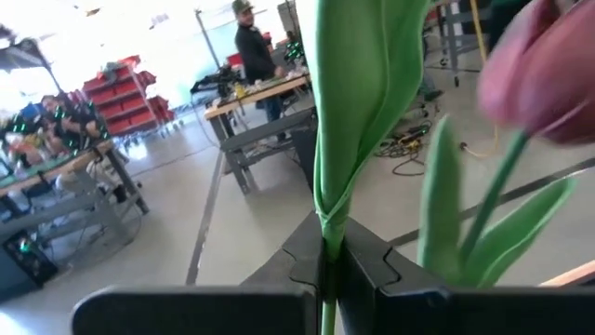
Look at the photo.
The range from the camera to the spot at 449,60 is 3.66 m.
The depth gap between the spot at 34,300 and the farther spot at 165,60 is 2.03 m.
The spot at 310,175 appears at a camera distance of 2.26 m.
